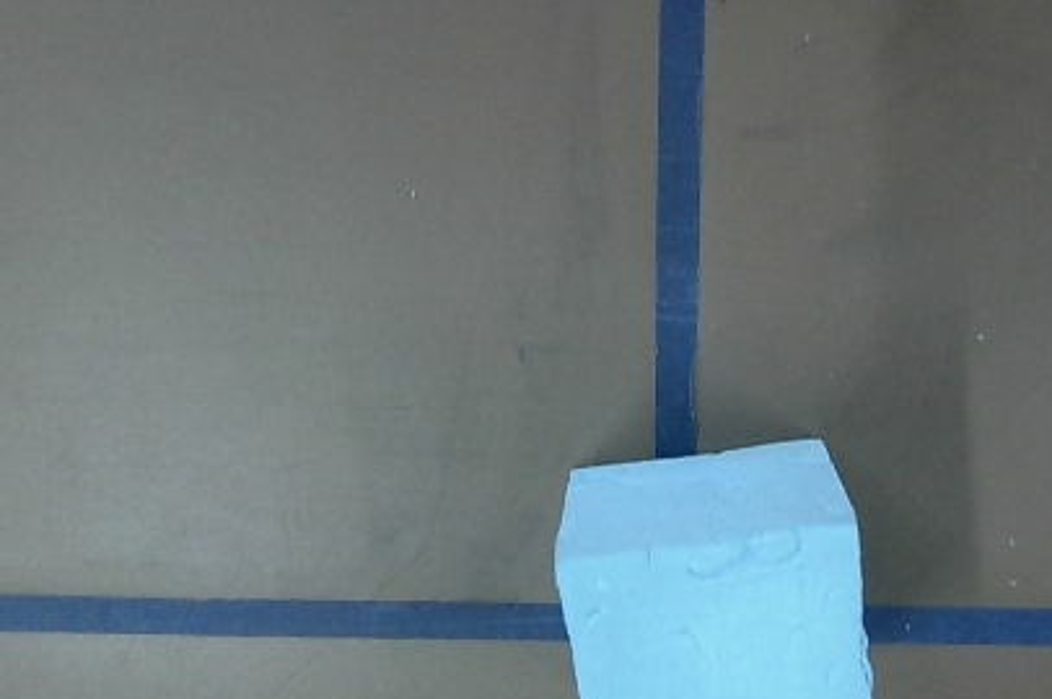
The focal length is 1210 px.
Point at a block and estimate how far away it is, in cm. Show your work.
Pixel: (706, 570)
Opposite edges: (574, 655), (862, 618)
Size in the image = sqrt((862 - 574)^2 + (655 - 618)^2) = 290 px
True size: about 5.6 cm
Distance = focal length * true size / size in the image = 1210 * 5.6 / 290 = 23.4 cm
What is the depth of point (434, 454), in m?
0.286
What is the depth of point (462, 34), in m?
0.265
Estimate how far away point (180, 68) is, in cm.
26.7
